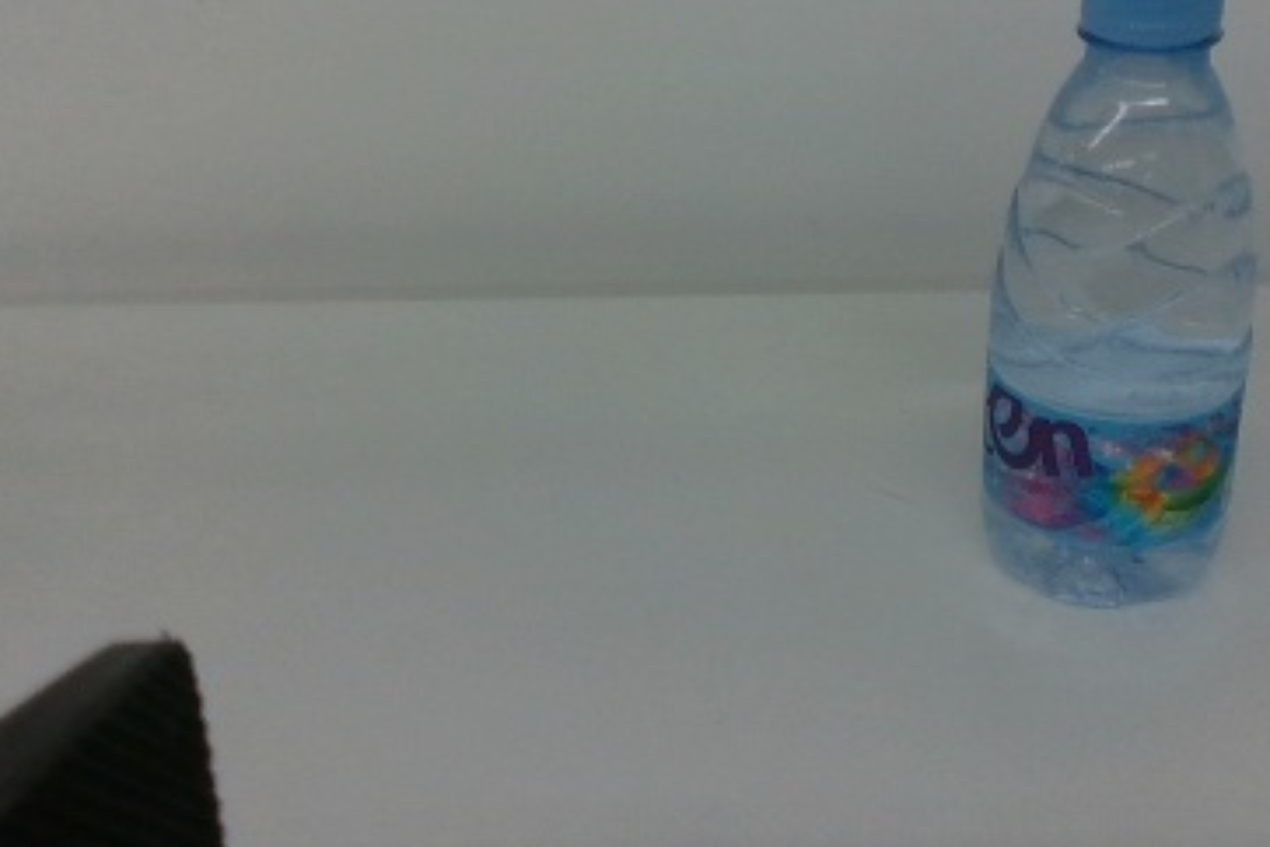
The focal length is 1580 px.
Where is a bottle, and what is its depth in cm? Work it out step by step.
Location: (1124, 264)
Edges: (1000, 271), (1251, 286)
Apparent span = √((1251 - 1000)² + (286 - 271)²) = 251 px
True span ≈ 6.0 cm
Distance from the camera = focal length × true span / apparent span = 1580 × 6.0 / 251 = 37.8 cm
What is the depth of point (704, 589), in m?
0.443
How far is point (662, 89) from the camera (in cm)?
62.9
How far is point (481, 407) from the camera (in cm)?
53.7
